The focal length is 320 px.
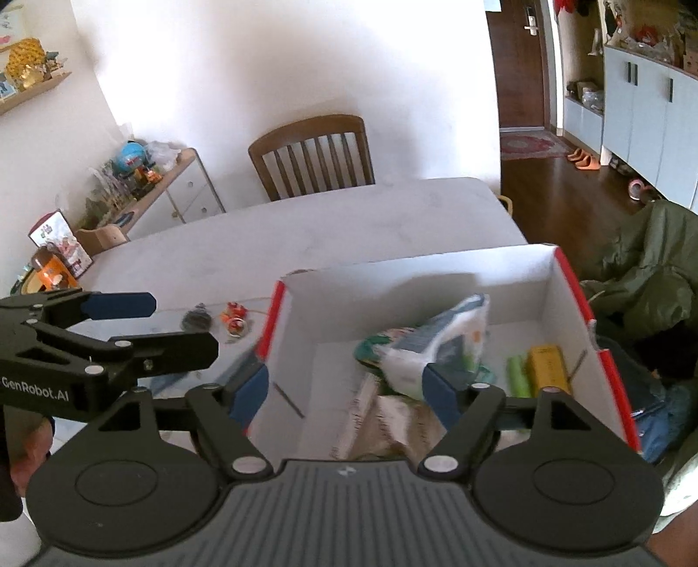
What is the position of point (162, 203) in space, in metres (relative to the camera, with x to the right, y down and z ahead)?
(-0.669, -0.320, 1.024)

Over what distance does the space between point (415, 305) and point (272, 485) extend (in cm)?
29.6

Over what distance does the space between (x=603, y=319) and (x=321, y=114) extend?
45.97 inches

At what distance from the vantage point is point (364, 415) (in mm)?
278

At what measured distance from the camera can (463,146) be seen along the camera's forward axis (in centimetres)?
119.5

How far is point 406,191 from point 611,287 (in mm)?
498

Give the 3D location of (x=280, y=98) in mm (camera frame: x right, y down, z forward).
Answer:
(-255, -753, 1102)

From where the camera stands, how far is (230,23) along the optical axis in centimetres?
86.0

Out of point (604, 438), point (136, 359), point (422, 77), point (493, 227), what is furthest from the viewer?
point (422, 77)

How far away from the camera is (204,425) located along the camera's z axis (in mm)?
69

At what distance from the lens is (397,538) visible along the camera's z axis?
1.48 inches

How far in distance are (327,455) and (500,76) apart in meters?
3.032

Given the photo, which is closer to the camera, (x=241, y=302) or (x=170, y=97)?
(x=241, y=302)

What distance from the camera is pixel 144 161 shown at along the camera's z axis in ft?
3.726

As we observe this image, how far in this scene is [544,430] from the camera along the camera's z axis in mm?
61

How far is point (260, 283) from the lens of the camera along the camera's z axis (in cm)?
50.7

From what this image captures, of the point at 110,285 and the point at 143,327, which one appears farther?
the point at 110,285

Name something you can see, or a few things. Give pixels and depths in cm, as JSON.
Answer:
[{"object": "yellow carton", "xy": [547, 369], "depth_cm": 25.6}, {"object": "green tube", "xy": [516, 374], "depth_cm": 28.1}, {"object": "small orange toy", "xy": [233, 314], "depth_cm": 45.1}, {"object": "wooden chair", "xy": [312, 157], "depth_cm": 119.8}, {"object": "white printed bag", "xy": [441, 344], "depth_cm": 24.6}, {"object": "low cabinet", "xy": [174, 187], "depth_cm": 109.8}]
